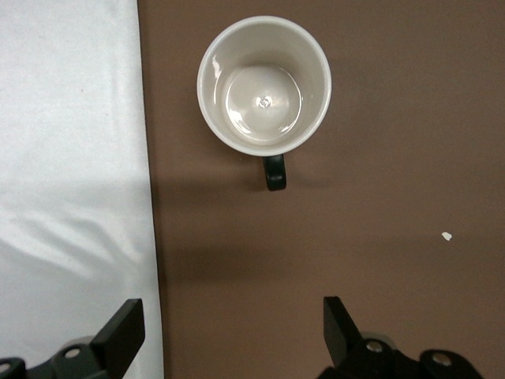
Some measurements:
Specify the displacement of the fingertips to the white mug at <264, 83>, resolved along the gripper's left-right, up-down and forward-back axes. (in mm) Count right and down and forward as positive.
[22, -148, 149]

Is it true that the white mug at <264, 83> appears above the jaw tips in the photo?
yes

